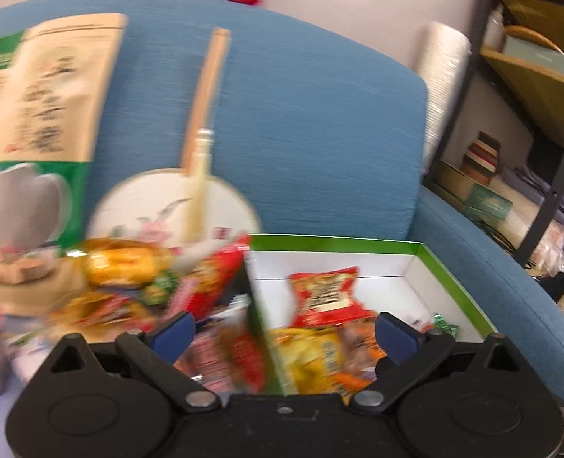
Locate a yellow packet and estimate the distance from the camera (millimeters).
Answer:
(311, 357), 214 millimeters

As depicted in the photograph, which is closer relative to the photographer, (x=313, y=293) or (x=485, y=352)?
(x=485, y=352)

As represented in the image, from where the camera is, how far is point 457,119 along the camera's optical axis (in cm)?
45.6

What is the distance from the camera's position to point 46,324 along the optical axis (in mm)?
164

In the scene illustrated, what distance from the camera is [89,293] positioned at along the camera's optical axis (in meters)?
0.22

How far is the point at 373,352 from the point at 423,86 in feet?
1.30

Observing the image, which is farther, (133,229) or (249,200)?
(249,200)

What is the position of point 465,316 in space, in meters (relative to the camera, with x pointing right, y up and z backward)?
(0.239, -0.109, -0.304)

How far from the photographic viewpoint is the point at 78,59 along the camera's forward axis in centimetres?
16.9

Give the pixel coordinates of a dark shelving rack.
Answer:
(555, 193)

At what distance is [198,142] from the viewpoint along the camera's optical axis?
0.25 m

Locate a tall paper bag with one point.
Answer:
(35, 100)

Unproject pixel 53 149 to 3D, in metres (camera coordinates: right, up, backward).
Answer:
(-0.193, 0.072, -0.179)

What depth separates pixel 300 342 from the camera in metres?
0.23

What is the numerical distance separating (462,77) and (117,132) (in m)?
0.54

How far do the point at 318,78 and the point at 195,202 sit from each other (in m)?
0.20

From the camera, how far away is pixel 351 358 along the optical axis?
0.21m

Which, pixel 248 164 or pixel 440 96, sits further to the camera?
pixel 440 96

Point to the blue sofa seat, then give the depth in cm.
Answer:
(315, 146), 32.4 cm

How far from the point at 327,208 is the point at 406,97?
21.3 centimetres

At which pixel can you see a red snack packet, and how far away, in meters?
[327, 296], 0.290 meters

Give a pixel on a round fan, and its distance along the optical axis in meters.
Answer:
(154, 211), 0.269 meters

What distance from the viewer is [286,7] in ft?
1.02
